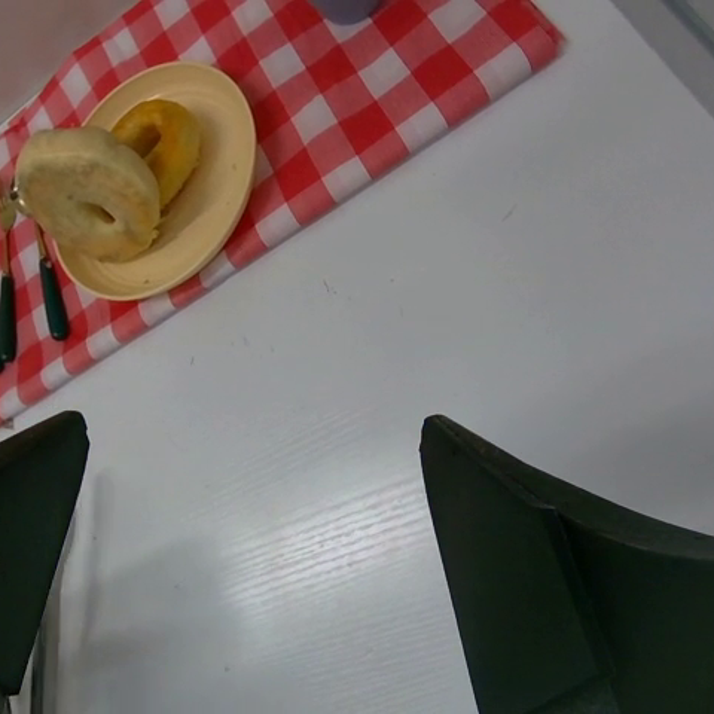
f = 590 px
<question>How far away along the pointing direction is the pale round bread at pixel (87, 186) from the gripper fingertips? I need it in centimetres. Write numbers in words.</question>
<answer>twenty-seven centimetres</answer>
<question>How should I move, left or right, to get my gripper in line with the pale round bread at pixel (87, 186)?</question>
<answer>left</answer>
